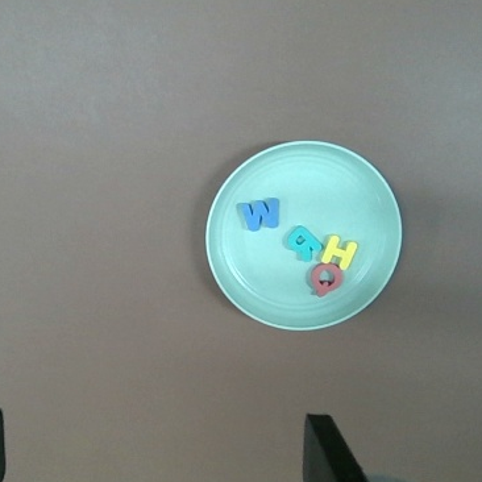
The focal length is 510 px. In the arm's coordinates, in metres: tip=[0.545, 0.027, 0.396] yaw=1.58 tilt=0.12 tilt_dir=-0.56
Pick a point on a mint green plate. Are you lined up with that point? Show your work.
Mint green plate: pixel (331, 191)
Going straight down, the gripper lands at: (202, 232)
Error right in the image ≈ 0.136 m
Error up in the image ≈ 0.044 m
Image right, in the arm's axes = (cos(yaw), sin(yaw)) = (cos(1.58), sin(1.58)) = (-0.009, 1.000)
Image up, in the arm's axes = (-sin(yaw), cos(yaw)) = (-1.000, -0.009)
Move = error right · image right + error up · image up = 0.136 · (-0.009, 1.000) + 0.044 · (-1.000, -0.009) = (-0.045, 0.136) m
Target = tip + move = (0.545, 0.027) + (-0.045, 0.136) = (0.500, 0.163) m
Length of the move = √((-0.045)² + 0.136²) = 0.143 m
Lined up (within 0.02 m)? 0.143 ≥ 0.02, so no
